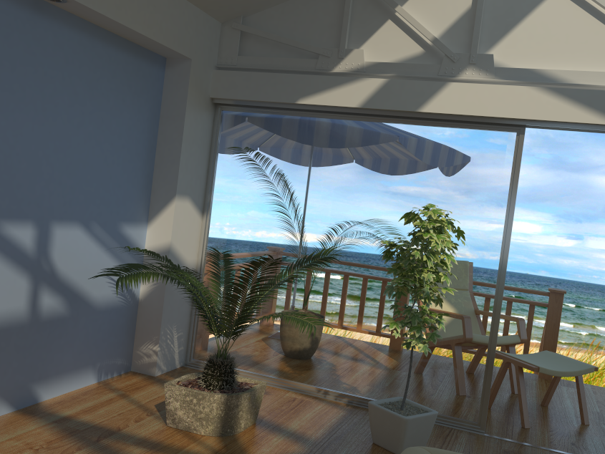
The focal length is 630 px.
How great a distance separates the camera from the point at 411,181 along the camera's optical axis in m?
4.24

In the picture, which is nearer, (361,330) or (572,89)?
(572,89)

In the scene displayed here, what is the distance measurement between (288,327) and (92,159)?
1.76 m

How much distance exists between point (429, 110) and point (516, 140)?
58cm

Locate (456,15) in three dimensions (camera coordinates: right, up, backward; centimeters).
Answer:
(100, 138, -412)

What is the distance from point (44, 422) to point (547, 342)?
4.30 meters

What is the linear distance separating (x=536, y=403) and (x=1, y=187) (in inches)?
159

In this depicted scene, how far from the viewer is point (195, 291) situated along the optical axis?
12.1ft

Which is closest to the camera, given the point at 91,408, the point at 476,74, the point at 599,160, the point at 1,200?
the point at 1,200

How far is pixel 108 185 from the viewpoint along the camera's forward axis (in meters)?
4.00

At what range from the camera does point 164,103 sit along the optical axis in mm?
4411

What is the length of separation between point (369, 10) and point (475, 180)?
137 centimetres

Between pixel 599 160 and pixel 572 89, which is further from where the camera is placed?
pixel 599 160

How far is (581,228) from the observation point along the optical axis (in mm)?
9884

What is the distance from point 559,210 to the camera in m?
9.98

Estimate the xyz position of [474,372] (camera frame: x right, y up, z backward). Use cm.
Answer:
(111, -94, -409)

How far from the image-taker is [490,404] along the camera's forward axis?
181 inches

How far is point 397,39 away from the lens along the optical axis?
425cm

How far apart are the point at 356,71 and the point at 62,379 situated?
2711 millimetres

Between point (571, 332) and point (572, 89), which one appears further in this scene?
point (571, 332)

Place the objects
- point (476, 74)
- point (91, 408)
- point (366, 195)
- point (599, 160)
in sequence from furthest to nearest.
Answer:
point (599, 160)
point (366, 195)
point (476, 74)
point (91, 408)

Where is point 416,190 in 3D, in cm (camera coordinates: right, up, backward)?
(76, 24, -423)

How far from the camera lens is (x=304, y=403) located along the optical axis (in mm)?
4223
